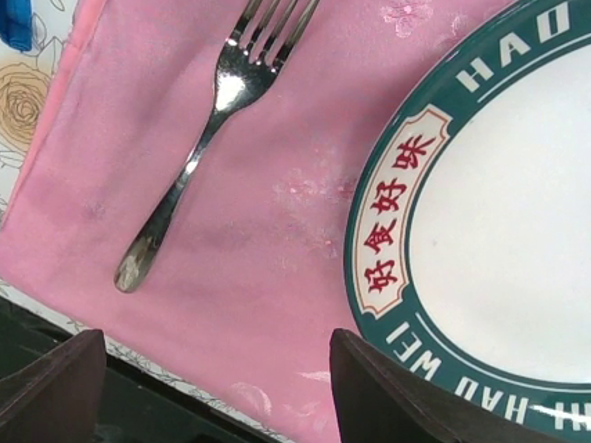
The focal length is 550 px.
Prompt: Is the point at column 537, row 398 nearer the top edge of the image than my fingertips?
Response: No.

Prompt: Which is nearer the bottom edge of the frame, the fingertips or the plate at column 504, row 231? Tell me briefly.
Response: The fingertips are nearer the bottom of the frame than the plate at column 504, row 231.

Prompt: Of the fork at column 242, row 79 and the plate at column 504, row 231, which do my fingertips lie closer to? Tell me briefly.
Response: That's the fork.

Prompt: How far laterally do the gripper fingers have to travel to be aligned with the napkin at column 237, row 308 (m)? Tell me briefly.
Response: Close to 0.009 m right.

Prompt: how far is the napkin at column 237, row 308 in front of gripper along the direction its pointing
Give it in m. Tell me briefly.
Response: Approximately 0.073 m.

